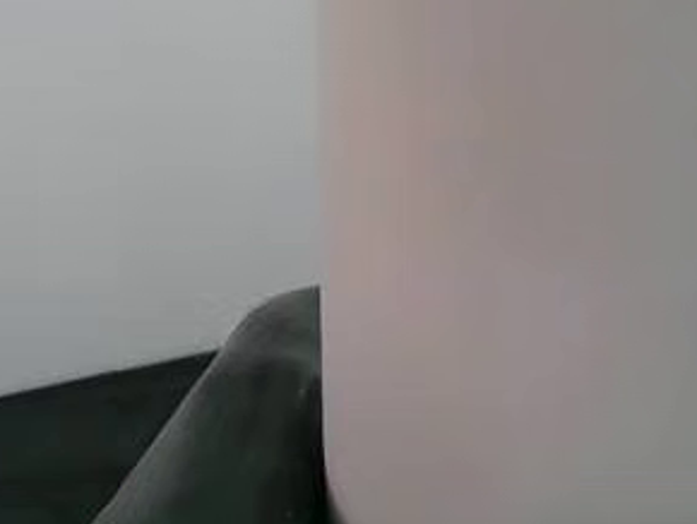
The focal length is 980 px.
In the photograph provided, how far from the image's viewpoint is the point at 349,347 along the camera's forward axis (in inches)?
2.36

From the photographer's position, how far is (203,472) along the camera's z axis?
0.06 m

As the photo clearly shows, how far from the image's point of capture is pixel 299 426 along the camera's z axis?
6.4 centimetres

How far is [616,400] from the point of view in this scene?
0.05m

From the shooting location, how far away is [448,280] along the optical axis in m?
0.05

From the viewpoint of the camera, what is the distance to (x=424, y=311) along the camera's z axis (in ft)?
0.18

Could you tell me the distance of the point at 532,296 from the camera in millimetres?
52

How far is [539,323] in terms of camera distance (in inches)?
2.07

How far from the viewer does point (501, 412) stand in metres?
0.06

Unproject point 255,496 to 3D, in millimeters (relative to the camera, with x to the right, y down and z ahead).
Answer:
(-5, 14, 58)

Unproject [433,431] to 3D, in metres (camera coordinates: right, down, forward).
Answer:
(0.005, 0.010, 0.057)
